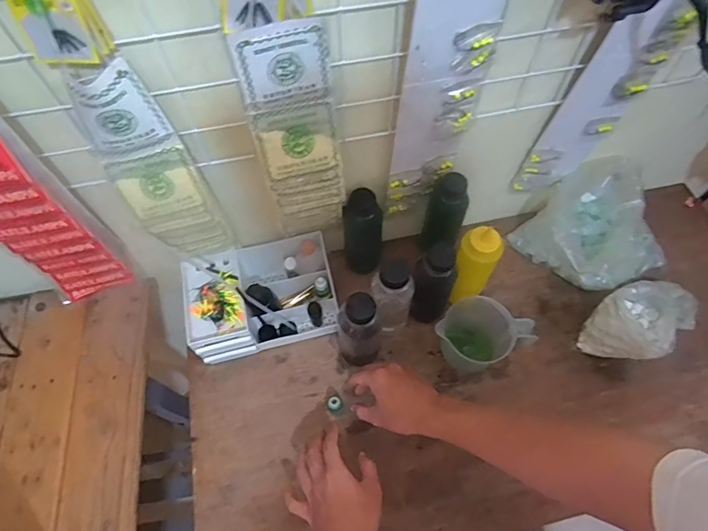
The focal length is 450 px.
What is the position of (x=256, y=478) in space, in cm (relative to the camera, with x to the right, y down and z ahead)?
(-14.3, 31.2, 66.1)

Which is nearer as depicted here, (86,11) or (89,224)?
(86,11)

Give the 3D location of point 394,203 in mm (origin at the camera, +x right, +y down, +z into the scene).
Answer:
(65, -100, 727)

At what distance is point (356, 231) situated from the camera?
2.359 feet

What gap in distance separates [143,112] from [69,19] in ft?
0.325

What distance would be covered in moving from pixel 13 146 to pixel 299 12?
12.25 inches

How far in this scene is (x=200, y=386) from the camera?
72.1cm

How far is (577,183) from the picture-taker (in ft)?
2.549

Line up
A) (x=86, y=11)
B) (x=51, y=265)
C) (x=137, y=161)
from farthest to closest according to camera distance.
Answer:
1. (x=51, y=265)
2. (x=137, y=161)
3. (x=86, y=11)

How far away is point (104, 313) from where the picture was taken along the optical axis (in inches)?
26.78

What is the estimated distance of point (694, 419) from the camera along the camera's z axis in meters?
0.679

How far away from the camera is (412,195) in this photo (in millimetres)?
719

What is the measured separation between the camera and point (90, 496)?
1.885 ft

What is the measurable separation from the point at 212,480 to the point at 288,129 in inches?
19.90

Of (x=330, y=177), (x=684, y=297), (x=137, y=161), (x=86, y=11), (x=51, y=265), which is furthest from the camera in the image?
(x=684, y=297)

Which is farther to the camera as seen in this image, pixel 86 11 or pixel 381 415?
pixel 381 415

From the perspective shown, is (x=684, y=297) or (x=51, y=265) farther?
(x=684, y=297)

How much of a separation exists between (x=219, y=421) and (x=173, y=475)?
41.5 centimetres

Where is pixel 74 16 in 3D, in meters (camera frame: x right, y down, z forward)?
(-0.229, -0.204, 0.369)

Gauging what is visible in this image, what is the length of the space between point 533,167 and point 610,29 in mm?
246

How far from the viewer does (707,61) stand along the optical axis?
1.389 ft

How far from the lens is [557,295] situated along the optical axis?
78.9cm

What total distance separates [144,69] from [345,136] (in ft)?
0.782
